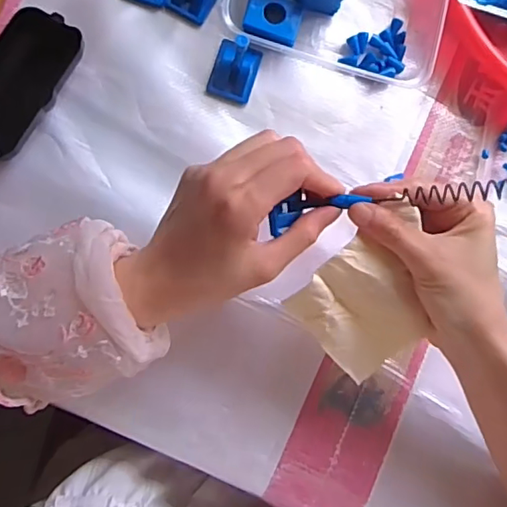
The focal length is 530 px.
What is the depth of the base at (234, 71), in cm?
40.9
